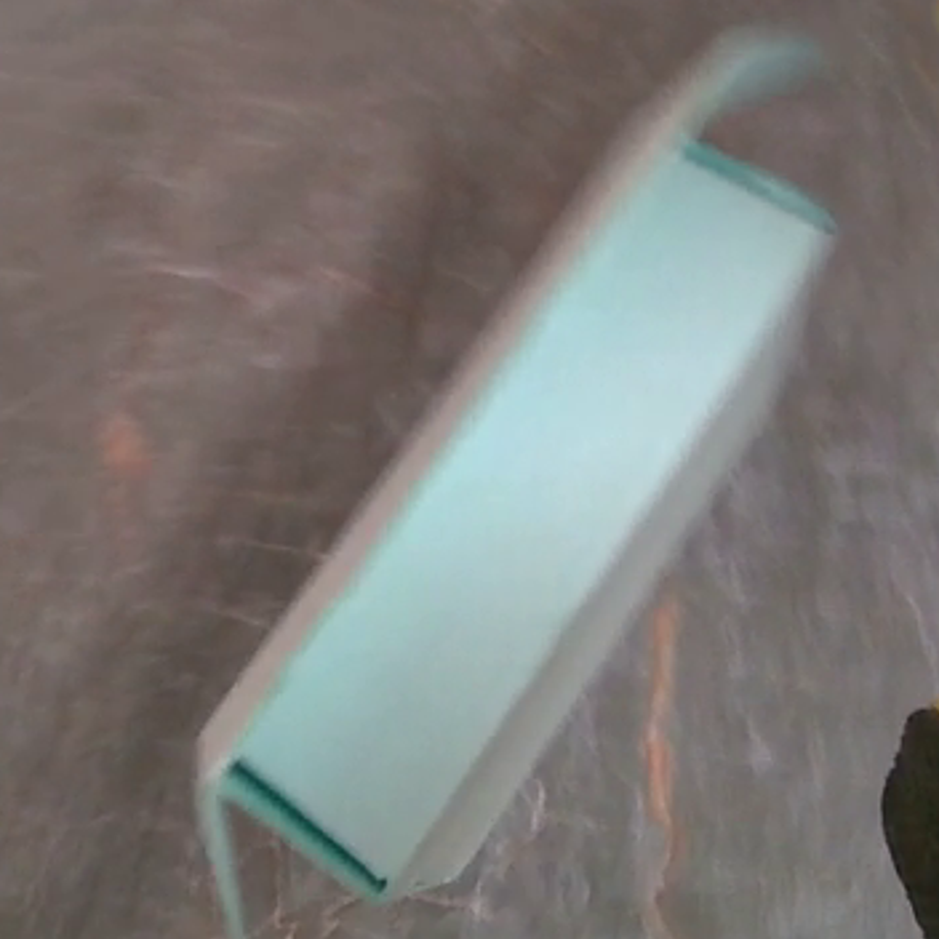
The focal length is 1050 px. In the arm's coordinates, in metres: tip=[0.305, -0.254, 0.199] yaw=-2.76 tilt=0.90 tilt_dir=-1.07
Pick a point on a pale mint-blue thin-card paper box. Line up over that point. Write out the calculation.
Pale mint-blue thin-card paper box: pixel (382, 726)
Going straight down, the gripper lands at: (475, 788)
Error right in the picture ≈ -0.015 m
Error up in the picture ≈ 0.010 m
Picture right, in the arm's axes = (cos(yaw), sin(yaw)) = (cos(-2.76), sin(-2.76)) = (-0.928, -0.372)
Picture up, in the arm's axes = (-sin(yaw), cos(yaw)) = (0.372, -0.928)
Move = error right × picture right + error up × picture up = -0.015 × (-0.928, -0.372) + 0.010 × (0.372, -0.928) = (0.018, -0.004) m
Goal = tip + move = (0.305, -0.254) + (0.018, -0.004) = (0.323, -0.258) m
Distance to move = √(0.018² + (-0.004)²) = 0.018 m
Lined up already (within 0.02 m)? 0.018 < 0.02, so yes
